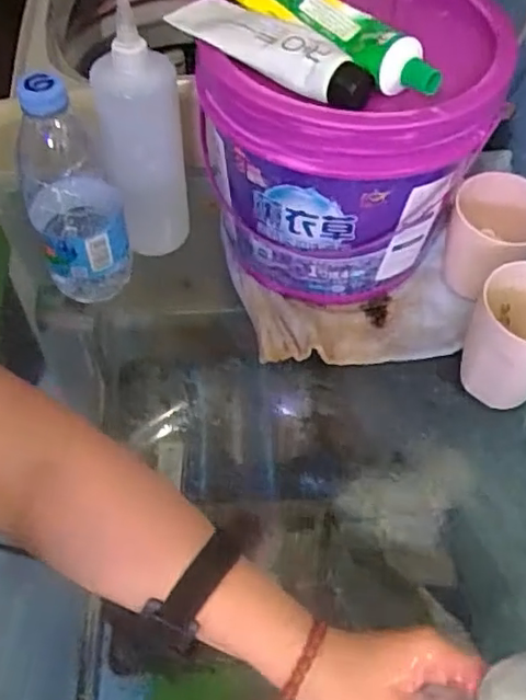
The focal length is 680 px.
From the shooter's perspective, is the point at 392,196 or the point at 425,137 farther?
the point at 392,196

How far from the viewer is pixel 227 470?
2.342 ft

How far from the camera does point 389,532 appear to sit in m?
0.814

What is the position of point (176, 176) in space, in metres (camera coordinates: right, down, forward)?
(-0.070, -0.141, 0.557)

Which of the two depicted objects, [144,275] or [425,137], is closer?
[425,137]

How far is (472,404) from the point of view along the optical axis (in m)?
0.556

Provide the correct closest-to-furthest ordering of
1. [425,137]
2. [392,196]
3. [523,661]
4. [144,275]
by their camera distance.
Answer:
[523,661], [425,137], [392,196], [144,275]

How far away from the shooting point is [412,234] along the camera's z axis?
547 mm

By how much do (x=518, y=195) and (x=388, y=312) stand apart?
5.71 inches

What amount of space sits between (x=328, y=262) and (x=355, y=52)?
159mm

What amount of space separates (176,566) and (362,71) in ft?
1.079

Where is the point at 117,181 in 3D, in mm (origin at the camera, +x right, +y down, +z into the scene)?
(-118, -138, 558)

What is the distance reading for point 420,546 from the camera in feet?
2.630

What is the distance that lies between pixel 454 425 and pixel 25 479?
330 mm

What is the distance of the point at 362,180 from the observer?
464mm

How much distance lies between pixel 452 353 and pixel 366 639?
257 mm

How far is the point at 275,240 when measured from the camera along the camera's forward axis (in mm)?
548

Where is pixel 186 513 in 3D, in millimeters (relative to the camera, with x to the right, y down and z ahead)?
(-47, 101, 422)

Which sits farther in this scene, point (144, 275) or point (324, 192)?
point (144, 275)

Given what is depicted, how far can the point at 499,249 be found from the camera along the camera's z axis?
0.538 metres

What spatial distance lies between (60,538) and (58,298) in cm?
29.0

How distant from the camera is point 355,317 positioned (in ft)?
1.949

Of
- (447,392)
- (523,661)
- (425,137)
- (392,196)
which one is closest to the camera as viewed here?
(523,661)
